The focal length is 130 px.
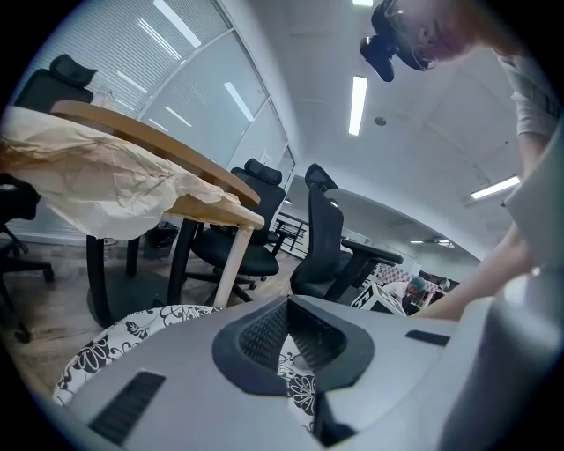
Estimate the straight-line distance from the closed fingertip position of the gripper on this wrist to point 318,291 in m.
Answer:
0.562

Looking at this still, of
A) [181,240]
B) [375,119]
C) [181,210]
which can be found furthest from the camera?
[375,119]

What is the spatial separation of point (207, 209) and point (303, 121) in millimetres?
3574

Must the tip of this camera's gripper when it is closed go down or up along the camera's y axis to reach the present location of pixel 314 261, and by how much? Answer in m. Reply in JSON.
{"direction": "down", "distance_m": 0.134}

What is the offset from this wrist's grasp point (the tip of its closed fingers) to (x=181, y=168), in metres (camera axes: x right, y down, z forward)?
(-0.131, -0.125, 0.022)

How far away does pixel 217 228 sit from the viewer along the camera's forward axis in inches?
37.90

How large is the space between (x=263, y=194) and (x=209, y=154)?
2.588 ft

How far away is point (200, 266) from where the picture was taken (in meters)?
1.118

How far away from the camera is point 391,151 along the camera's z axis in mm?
2650

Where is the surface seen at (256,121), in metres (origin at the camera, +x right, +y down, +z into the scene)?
(-0.374, -1.470, 1.551)

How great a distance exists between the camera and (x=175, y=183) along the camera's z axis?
121 mm

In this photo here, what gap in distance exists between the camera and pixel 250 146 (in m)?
1.688

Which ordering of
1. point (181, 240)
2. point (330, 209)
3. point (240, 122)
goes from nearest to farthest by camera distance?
point (181, 240) → point (330, 209) → point (240, 122)

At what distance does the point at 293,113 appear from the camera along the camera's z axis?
2.203 meters

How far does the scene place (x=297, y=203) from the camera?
16.109 ft

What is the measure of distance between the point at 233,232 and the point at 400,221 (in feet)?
19.673

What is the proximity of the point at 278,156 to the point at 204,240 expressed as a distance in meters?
2.319

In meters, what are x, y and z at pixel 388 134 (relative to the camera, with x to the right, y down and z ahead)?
(2.480, -2.194, 2.258)

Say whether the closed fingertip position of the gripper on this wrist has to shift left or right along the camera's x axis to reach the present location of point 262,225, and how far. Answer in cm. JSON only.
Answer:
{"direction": "left", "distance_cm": 4.7}

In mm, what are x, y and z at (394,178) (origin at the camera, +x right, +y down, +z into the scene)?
(2851, -1252, 2703)

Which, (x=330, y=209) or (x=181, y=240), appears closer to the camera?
(x=181, y=240)

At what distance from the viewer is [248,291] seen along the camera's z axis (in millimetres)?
1092

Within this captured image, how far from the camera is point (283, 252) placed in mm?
3346

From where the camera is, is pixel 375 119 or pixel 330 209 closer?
pixel 330 209

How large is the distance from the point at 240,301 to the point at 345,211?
16.219 feet

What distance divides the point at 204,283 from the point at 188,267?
9.71 inches
